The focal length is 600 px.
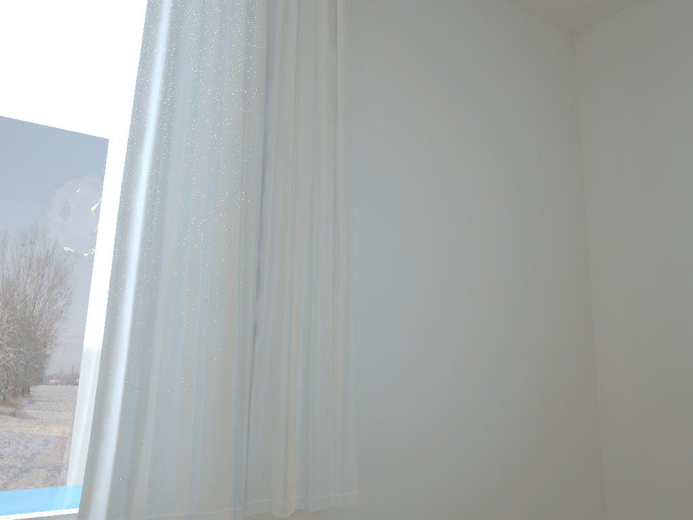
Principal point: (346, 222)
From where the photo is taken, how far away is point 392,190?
2.22m

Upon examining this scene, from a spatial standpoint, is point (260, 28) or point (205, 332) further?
point (260, 28)

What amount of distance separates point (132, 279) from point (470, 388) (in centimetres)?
133

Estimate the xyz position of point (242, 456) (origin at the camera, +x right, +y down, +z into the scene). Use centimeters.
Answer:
(-28, 62, 159)

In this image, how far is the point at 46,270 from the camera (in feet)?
5.29

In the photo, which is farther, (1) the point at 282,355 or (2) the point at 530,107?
(2) the point at 530,107

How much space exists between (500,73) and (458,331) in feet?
3.91

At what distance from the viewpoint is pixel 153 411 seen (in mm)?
1504

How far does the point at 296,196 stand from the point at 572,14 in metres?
1.85

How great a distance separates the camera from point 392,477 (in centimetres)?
200

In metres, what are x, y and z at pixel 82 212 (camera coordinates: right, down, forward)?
(-0.75, -0.03, 1.69)

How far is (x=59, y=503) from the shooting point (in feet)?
5.03

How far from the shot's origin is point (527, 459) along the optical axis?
2359mm

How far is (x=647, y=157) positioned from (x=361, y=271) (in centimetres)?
147

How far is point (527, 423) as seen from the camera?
2.39 m

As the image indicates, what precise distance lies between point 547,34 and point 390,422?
6.66ft

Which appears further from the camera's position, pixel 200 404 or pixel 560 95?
pixel 560 95

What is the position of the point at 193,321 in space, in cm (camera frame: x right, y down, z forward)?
(-41, 27, 160)

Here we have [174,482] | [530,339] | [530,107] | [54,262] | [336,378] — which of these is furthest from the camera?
[530,107]

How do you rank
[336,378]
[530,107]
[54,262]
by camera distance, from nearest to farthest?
[54,262], [336,378], [530,107]

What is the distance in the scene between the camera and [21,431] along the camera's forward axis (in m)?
1.52

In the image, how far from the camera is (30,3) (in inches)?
67.3

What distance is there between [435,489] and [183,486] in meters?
0.97
